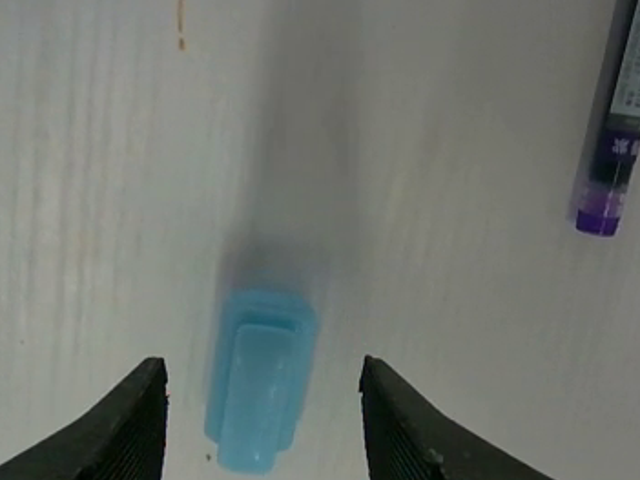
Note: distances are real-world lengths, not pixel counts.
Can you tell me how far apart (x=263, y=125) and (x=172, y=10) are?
0.03 m

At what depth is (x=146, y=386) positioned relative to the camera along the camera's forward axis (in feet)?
0.40

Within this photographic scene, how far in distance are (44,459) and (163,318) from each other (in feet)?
0.30

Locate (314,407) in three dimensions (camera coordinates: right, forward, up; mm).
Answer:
(-2, 192, -45)

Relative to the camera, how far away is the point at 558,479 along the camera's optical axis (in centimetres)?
20.3

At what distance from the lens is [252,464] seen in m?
0.18

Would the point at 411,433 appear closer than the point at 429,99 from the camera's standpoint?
Yes

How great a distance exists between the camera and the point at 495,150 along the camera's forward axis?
17.6 centimetres

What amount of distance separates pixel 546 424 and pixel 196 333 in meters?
0.10

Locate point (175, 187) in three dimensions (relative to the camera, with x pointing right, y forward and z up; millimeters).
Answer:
(-35, 173, 13)

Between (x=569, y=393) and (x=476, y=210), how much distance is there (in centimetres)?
5.9

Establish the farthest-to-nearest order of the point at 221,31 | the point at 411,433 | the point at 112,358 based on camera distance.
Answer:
the point at 112,358 → the point at 221,31 → the point at 411,433

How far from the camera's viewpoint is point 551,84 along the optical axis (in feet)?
0.56

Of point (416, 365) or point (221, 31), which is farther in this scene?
point (416, 365)

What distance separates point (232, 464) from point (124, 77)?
0.10m

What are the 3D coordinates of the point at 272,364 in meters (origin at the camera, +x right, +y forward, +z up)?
(-0.012, 0.172, -0.030)

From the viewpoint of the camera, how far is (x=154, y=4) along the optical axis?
162 millimetres

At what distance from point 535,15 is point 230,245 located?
89 millimetres

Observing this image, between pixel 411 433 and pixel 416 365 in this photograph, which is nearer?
pixel 411 433

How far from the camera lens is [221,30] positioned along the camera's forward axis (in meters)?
0.16

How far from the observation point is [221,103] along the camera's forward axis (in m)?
0.17

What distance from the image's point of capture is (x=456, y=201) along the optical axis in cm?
17.9

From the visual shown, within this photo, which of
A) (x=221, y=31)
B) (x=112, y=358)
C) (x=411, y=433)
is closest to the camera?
(x=411, y=433)
